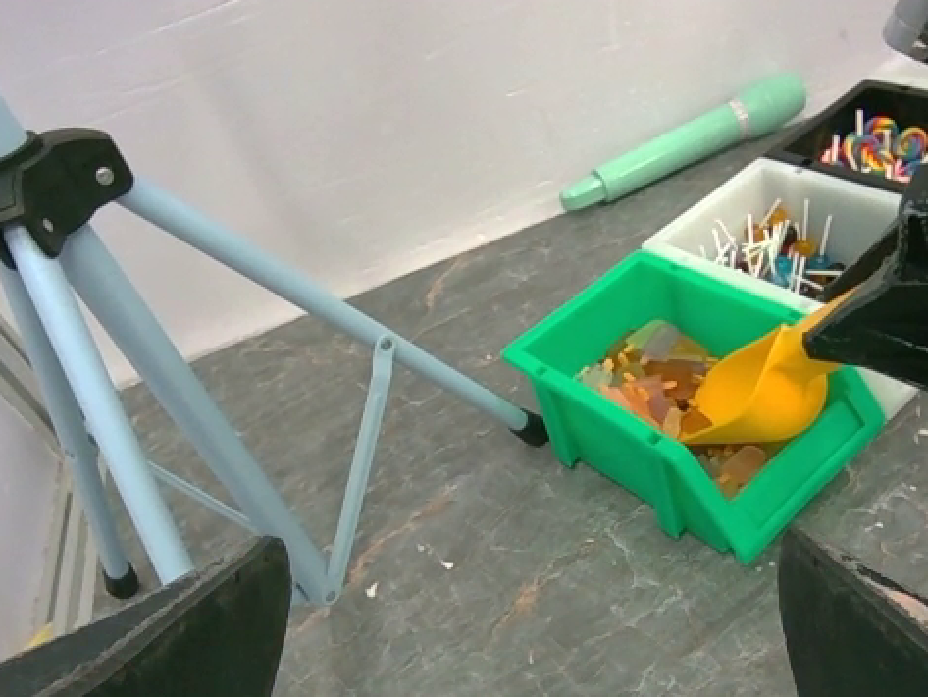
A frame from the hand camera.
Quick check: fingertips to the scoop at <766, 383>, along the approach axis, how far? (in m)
Still 0.205 m.
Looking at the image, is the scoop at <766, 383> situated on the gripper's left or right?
Confirmed: right.
